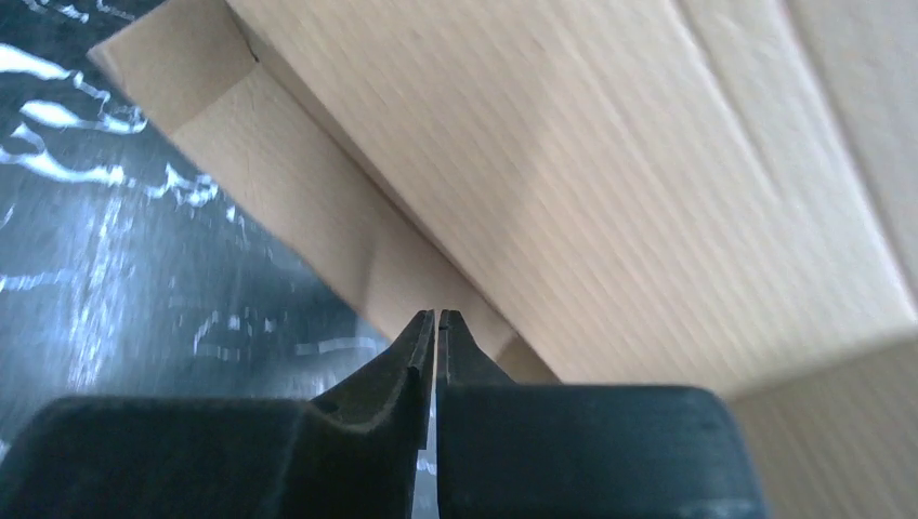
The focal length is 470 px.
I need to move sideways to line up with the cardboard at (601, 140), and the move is 3.9 centimetres to the right.
